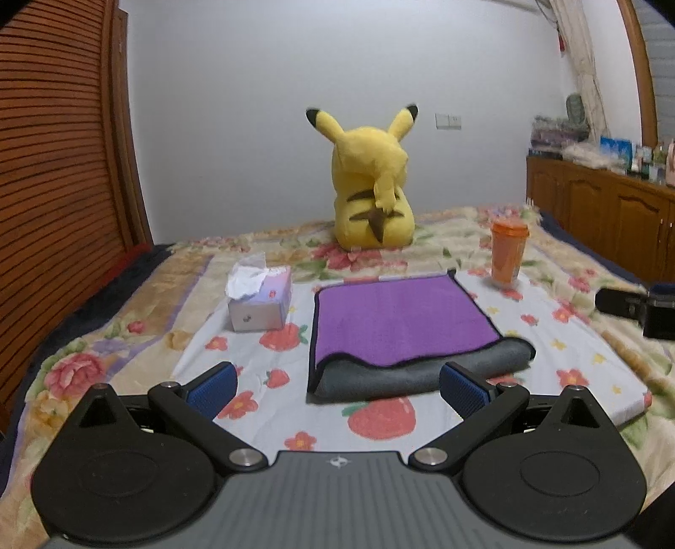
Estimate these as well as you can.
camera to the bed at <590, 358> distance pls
approx. 355 mm
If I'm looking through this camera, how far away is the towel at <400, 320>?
approx. 509 mm
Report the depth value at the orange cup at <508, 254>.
approx. 547 mm
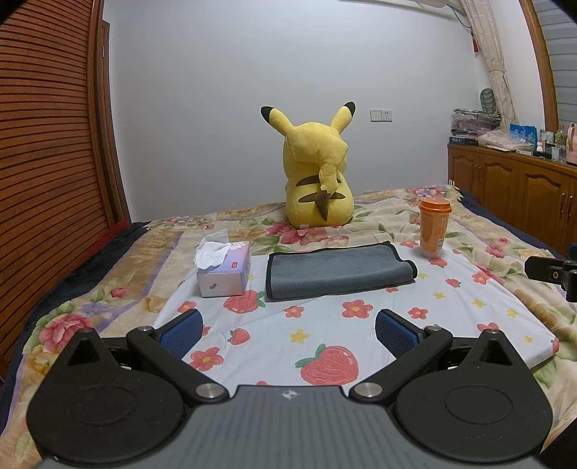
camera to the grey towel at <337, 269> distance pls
approx. 552 mm
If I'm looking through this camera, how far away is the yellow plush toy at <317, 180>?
approx. 841 mm
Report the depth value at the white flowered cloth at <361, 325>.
approx. 402 mm
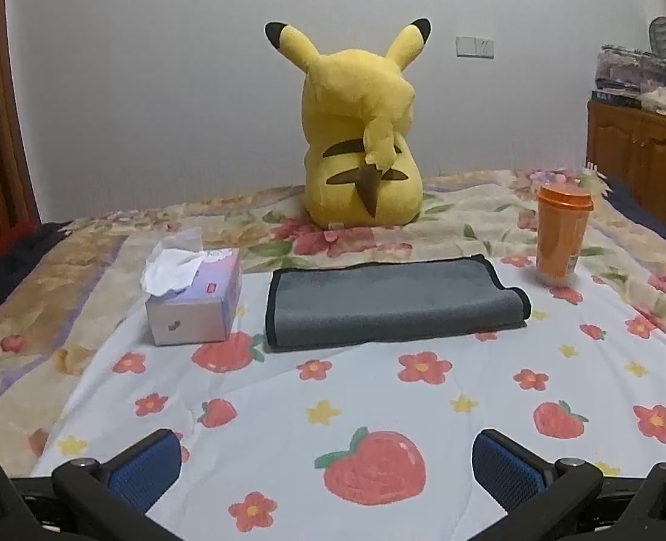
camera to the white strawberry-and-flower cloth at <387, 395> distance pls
approx. 391 mm
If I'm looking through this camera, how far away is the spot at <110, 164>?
approx. 1721 mm
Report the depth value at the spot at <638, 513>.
approx. 62 mm
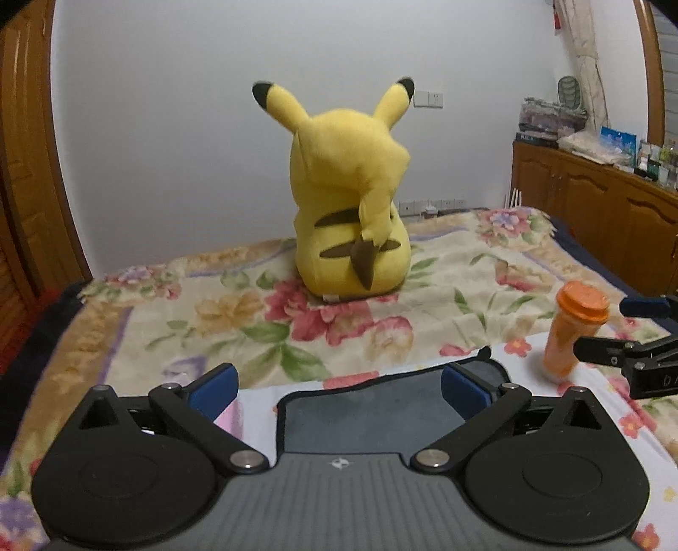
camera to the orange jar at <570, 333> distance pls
approx. 325 mm
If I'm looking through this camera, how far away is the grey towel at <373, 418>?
approx. 344 mm
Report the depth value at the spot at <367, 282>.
approx. 567 mm
